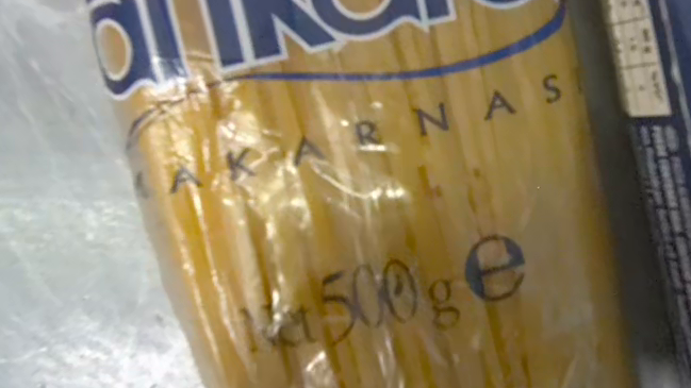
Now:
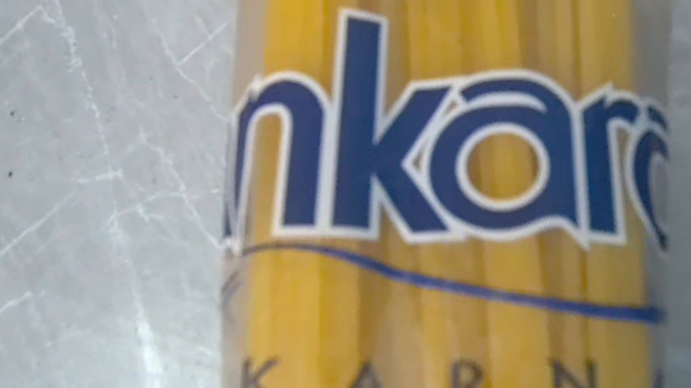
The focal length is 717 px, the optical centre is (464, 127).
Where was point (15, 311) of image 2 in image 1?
out of view
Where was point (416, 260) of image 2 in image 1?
moved
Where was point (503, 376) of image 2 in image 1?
moved
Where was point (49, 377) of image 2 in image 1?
out of view
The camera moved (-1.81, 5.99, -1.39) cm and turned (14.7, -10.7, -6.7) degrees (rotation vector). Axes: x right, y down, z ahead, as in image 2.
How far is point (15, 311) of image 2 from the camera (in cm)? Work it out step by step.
Same point in image 1: out of view, so can't triangulate
Depth by eye ~ 16.9 cm
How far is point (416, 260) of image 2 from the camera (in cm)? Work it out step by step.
Same point in image 1: it moved, so can't triangulate
Depth by eye ~ 6.5 cm
